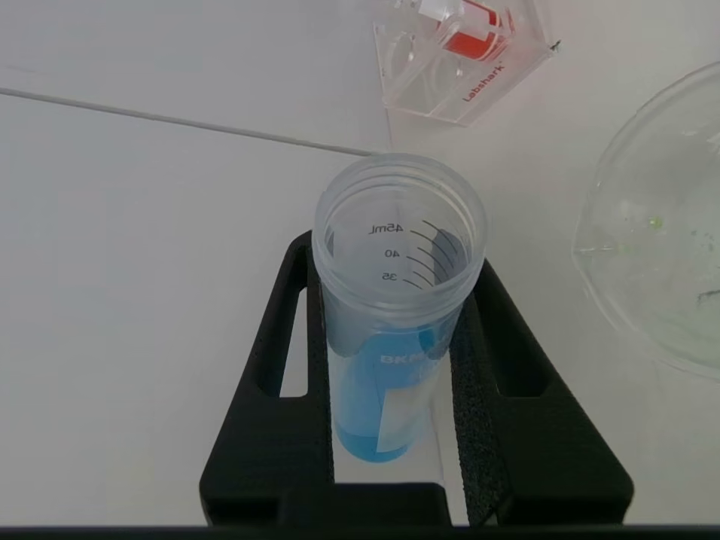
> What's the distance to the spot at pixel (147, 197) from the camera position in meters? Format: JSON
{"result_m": 0.338}
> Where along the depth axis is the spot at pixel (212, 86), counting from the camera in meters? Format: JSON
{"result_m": 0.387}
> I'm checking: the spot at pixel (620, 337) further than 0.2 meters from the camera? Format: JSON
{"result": true}
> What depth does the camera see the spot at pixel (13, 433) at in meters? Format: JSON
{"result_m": 0.261}
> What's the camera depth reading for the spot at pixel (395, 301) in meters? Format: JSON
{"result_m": 0.091}
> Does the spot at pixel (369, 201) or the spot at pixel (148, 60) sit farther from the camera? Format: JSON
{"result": "spot at pixel (148, 60)"}
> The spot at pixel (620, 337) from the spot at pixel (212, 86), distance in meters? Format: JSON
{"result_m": 0.342}
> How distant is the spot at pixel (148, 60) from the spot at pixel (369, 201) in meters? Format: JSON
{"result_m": 0.336}
